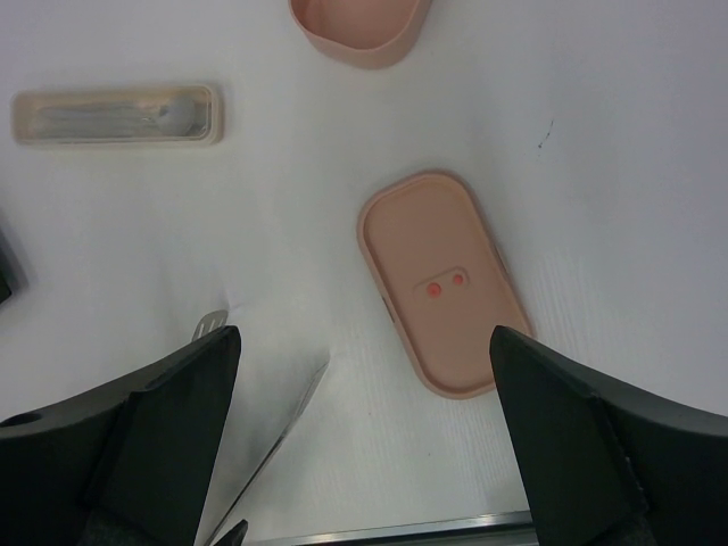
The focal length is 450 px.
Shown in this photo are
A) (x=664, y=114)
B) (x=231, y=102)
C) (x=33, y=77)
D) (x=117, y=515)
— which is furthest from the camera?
(x=33, y=77)

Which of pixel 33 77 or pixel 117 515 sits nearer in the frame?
pixel 117 515

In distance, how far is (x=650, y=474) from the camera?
67 mm

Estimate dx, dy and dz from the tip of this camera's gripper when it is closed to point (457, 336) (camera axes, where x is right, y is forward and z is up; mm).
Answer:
(75, 219, -29)

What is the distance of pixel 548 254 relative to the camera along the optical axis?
0.356 m

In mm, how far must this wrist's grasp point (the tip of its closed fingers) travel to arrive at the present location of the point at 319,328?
247

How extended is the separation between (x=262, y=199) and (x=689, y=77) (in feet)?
1.155

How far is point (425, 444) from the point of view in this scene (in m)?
0.381

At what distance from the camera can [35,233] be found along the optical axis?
436mm

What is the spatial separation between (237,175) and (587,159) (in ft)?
0.964

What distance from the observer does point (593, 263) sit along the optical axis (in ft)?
1.150

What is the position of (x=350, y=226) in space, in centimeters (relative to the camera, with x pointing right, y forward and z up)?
(-1.5, 38.2, 4.4)

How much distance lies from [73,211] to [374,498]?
1.287ft

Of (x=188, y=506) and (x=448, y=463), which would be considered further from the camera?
(x=448, y=463)

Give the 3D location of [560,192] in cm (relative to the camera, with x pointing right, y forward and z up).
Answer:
(15.2, 35.2, 6.8)

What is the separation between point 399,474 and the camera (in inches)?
15.19

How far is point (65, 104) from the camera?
408mm

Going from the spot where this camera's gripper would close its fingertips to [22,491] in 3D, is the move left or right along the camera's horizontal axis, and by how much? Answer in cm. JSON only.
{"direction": "left", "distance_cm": 4.3}

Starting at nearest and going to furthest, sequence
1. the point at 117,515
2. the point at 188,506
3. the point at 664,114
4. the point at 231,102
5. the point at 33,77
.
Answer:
1. the point at 117,515
2. the point at 188,506
3. the point at 664,114
4. the point at 231,102
5. the point at 33,77

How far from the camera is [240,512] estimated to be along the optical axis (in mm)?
414

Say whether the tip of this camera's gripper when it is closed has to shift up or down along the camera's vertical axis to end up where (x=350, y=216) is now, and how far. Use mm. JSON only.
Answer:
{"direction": "up", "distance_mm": 72}

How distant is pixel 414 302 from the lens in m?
0.372

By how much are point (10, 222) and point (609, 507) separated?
548 mm

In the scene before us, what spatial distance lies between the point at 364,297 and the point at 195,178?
0.190 metres

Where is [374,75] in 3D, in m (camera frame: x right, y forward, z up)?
(0.005, 0.372, 0.170)

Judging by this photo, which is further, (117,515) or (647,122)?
(647,122)

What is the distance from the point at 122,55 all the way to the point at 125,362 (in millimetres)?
289
